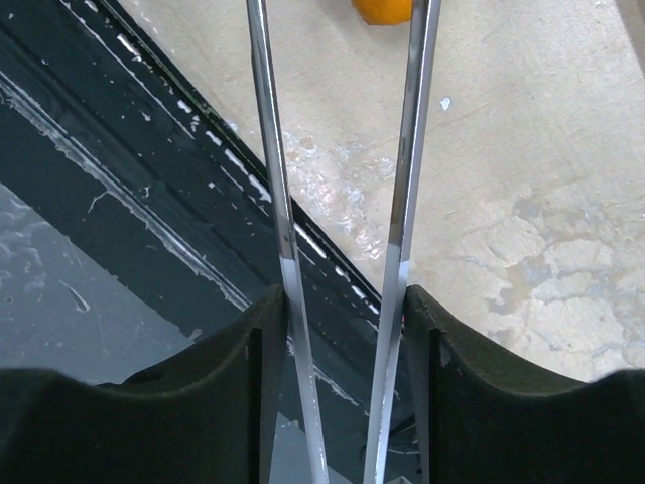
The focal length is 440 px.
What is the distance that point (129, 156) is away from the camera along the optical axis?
0.239m

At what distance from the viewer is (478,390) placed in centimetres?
6.3

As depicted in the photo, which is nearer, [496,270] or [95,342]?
[496,270]

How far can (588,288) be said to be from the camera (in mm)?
270

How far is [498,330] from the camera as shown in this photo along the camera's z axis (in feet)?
0.948

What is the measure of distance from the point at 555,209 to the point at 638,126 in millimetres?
59

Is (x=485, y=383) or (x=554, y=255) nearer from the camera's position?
(x=485, y=383)

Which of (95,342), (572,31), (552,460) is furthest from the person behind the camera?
(95,342)

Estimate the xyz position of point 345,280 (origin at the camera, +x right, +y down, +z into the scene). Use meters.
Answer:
(0.015, 0.024, 0.273)

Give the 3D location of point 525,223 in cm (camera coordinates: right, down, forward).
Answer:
(12.0, -1.1, 25.0)

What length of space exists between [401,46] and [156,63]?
12.0 cm

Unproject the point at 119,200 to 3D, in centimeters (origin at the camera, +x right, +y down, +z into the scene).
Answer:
(-11.2, -2.3, 24.7)

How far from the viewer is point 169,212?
254 millimetres

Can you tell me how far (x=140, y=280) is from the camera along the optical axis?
0.273m

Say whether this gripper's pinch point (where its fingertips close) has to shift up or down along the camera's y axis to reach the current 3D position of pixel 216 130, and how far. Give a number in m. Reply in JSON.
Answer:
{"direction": "up", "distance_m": 0.076}

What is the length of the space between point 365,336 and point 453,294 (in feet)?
0.212

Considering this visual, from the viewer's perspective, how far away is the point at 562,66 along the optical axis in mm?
208

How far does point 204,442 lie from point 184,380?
0.012 meters

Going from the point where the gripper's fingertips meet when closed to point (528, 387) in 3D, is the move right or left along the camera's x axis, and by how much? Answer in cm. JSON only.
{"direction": "right", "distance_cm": 2.3}

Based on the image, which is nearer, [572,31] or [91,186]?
[572,31]

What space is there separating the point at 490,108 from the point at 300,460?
296 millimetres

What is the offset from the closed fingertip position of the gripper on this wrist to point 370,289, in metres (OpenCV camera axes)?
(0.023, 0.013, 0.128)

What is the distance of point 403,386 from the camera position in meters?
0.313

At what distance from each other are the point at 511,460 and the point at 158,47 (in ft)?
0.750

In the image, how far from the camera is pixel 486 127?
22.5 cm

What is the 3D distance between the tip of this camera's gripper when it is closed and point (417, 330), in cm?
3.9

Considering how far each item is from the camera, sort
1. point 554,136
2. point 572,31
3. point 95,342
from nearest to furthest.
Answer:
point 572,31, point 554,136, point 95,342
